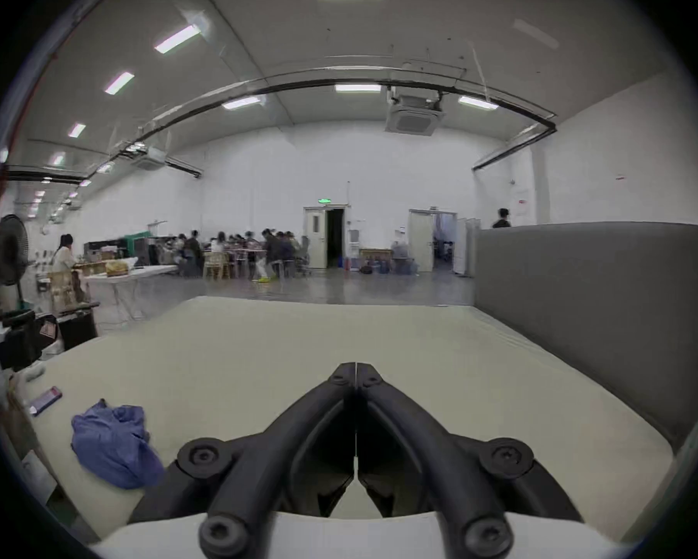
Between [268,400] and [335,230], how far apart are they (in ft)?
24.20

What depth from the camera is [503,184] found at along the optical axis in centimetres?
650.9

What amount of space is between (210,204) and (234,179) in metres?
1.39

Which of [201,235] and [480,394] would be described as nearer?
[480,394]

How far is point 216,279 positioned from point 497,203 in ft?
31.16

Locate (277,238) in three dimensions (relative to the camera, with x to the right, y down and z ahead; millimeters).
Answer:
(-1683, -954, 4932)

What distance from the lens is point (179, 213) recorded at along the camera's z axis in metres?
7.29

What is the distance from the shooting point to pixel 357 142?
264.08 inches

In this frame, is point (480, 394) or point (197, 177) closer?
point (480, 394)

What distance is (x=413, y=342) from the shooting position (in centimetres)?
84.4

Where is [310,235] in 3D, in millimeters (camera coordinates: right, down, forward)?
(-1311, -1508, 7384)

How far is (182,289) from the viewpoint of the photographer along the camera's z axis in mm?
3746

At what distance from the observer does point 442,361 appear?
675 mm

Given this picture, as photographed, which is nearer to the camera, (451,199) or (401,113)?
(401,113)

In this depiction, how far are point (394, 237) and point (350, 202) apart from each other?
187.2 centimetres

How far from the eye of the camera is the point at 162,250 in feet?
17.10

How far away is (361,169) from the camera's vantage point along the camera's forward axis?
687.6cm
